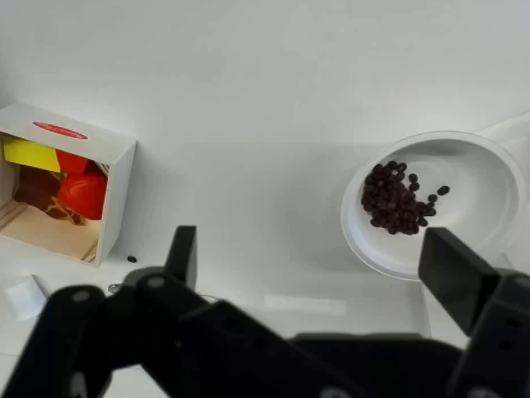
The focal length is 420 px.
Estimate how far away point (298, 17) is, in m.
0.361
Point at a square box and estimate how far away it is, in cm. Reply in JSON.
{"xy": [13, 220], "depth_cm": 47.2}
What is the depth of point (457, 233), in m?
0.414
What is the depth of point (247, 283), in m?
0.509
